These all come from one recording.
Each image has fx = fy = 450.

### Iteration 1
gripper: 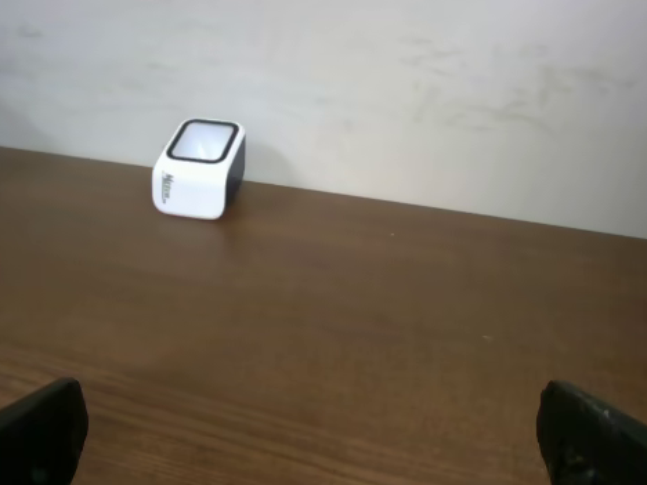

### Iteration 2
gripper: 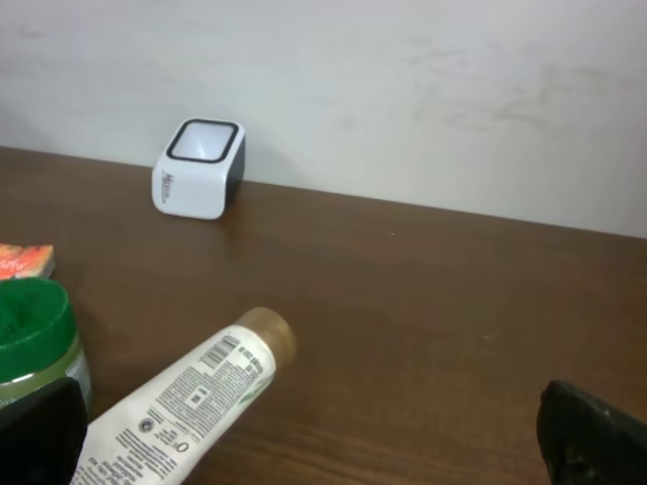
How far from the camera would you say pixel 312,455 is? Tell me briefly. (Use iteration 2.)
Pixel 312,455 sits about 27.5cm away.

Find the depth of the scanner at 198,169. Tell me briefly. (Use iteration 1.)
About 51.4cm.


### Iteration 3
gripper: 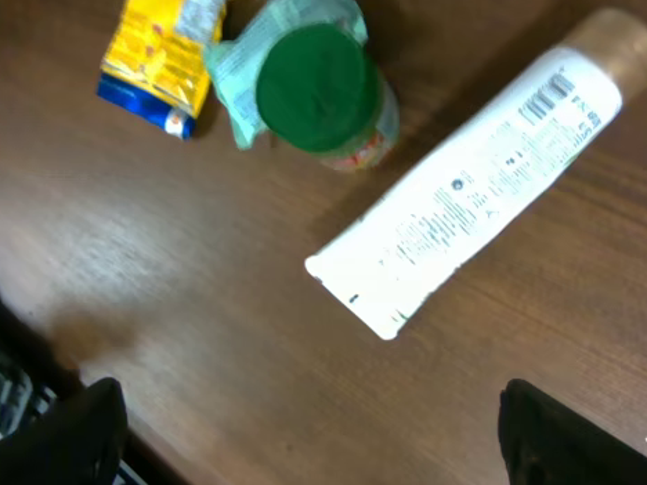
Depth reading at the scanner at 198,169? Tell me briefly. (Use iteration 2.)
It's 51.2cm away.


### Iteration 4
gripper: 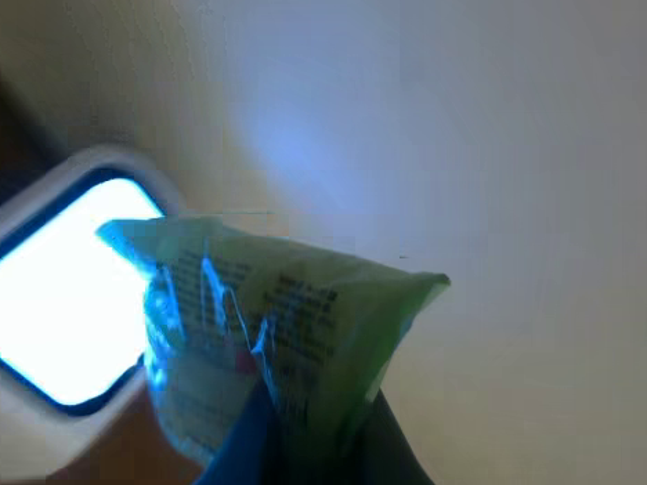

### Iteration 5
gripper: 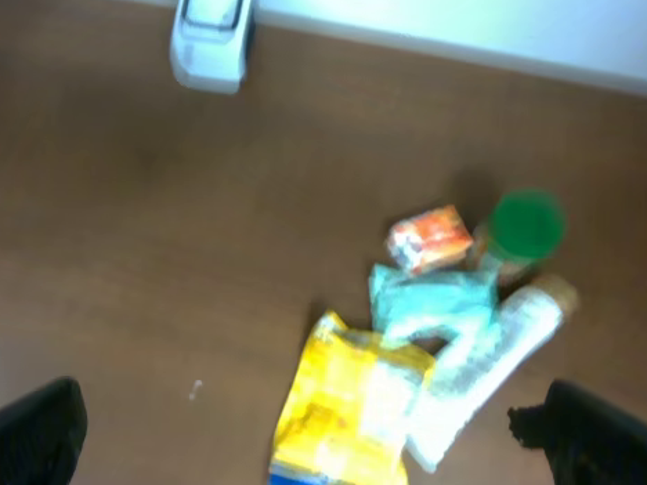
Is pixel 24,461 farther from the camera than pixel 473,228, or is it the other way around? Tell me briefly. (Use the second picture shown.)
Pixel 473,228, it's more distant.

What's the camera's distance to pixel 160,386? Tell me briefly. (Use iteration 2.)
Depth: 26.0cm.

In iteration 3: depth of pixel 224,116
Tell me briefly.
Pixel 224,116 sits about 36.7cm away.

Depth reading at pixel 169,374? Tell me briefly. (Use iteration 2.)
It's 26.7cm away.

